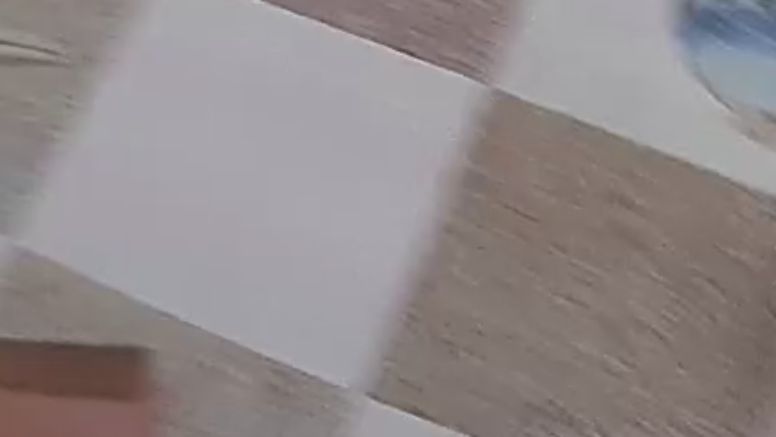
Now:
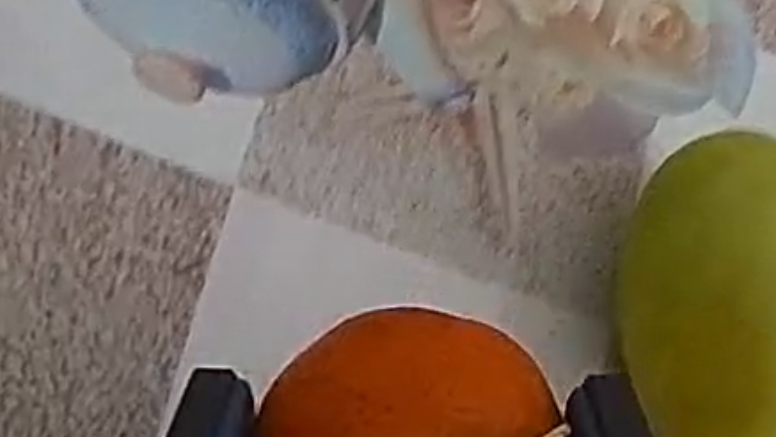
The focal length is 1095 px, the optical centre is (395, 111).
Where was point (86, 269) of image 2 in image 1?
[712, 273]
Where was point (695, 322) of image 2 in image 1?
out of view
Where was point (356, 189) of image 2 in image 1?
out of view
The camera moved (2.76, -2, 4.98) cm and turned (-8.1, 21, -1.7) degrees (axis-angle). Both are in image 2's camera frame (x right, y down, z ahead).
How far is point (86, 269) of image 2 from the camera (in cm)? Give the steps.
Match in image 1: (712, 273)
Lens distortion: too large to triangulate
Estimated depth ≈ 14.7 cm
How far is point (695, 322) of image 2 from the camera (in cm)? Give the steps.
Match in image 1: out of view, so can't triangulate
Estimated depth ≈ 15.2 cm
